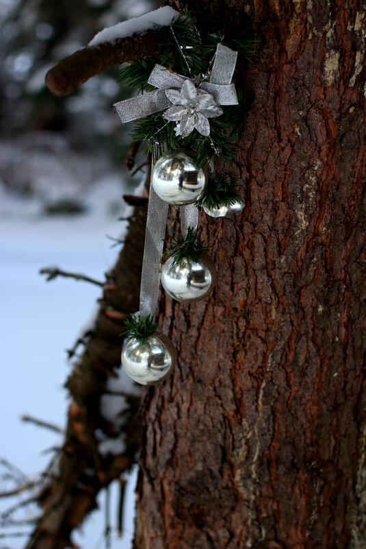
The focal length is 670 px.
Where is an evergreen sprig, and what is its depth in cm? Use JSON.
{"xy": [189, 65], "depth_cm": 72.0}
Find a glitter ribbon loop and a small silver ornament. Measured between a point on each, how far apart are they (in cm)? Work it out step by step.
Glitter ribbon loop: at (177, 81), depth ≈ 71.2 cm
Small silver ornament: at (148, 359), depth ≈ 77.6 cm
Difference in the image plane ≈ 30.4 cm
Depth difference = 77.6 - 71.2 = 6.4 cm
Total distance = sqrt(difference in the image plane^2 + depth difference^2) = sqrt(30.4^2 + 6.4^2) = 31.1 cm
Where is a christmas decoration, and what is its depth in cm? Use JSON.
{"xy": [180, 171], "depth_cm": 70.0}
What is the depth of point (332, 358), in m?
0.878
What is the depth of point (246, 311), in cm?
85.7
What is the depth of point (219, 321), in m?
0.874
